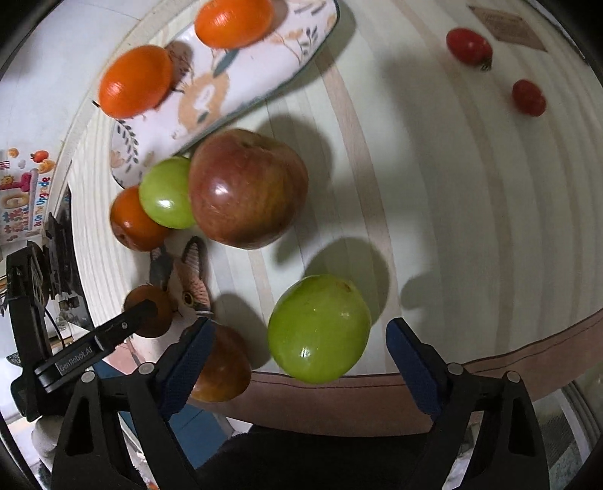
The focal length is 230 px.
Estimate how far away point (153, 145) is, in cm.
17.9
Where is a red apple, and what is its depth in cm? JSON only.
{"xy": [247, 188], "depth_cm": 9.4}
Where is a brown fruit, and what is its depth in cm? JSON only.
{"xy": [222, 365], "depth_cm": 13.7}
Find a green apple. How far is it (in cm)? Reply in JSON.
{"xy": [319, 328], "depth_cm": 10.2}
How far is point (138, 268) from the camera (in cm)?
22.9
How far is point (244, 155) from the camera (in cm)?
9.2
